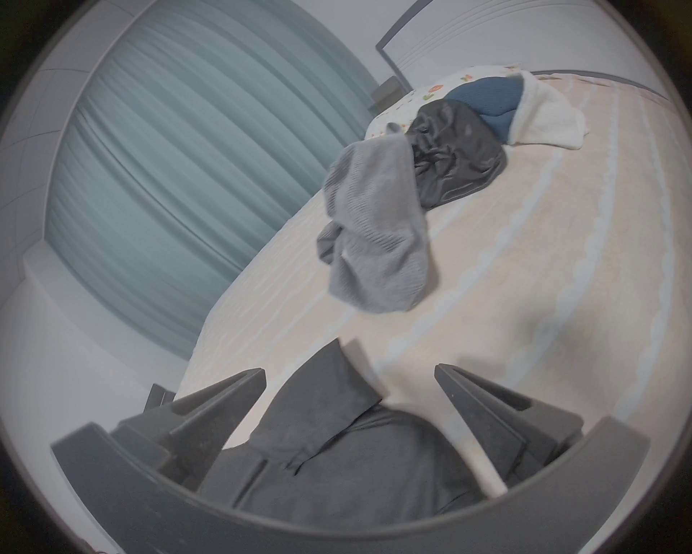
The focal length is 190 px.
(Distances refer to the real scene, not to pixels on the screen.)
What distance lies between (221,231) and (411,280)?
4.778ft

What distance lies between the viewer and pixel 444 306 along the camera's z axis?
0.145 meters

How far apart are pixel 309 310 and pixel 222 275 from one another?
56.34 inches

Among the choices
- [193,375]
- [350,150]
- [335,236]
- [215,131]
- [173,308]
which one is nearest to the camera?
[350,150]

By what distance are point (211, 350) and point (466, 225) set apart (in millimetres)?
786

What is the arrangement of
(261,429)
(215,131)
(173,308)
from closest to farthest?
(261,429) < (215,131) < (173,308)

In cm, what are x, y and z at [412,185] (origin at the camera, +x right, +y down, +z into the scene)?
(8.5, -11.6, 21.3)

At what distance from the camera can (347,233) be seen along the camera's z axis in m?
0.194

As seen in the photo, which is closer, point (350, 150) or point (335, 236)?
point (350, 150)

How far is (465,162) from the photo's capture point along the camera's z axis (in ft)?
0.627

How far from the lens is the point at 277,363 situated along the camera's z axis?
250 millimetres

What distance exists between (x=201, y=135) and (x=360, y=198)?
1427mm

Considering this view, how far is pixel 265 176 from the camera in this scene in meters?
1.091

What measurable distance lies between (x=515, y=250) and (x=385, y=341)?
14.2cm

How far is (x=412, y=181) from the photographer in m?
0.214

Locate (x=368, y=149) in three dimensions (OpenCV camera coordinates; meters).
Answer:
(0.027, -0.146, 0.186)

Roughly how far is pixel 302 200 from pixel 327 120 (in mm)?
574

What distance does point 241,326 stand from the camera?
46.0cm

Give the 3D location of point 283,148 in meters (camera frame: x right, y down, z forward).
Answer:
(-0.405, -0.834, 1.030)

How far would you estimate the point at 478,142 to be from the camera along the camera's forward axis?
182 millimetres

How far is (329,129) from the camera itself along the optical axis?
1041 millimetres

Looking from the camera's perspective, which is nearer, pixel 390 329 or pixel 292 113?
pixel 390 329
